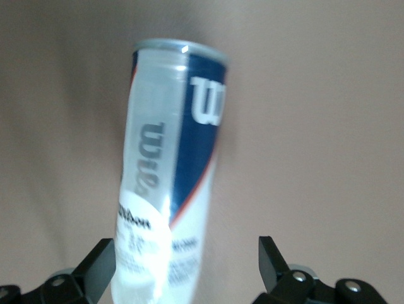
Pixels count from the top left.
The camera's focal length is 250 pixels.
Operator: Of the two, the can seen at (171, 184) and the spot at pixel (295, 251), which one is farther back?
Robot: The spot at pixel (295, 251)
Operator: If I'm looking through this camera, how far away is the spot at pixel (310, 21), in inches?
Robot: 9.3 in
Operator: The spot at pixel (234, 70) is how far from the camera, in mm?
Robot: 234 mm
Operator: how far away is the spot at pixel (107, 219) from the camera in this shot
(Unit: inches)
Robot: 9.5 in
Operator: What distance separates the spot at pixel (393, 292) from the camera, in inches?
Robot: 11.7 in
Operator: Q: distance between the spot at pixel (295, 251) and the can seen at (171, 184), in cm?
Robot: 19.3 cm
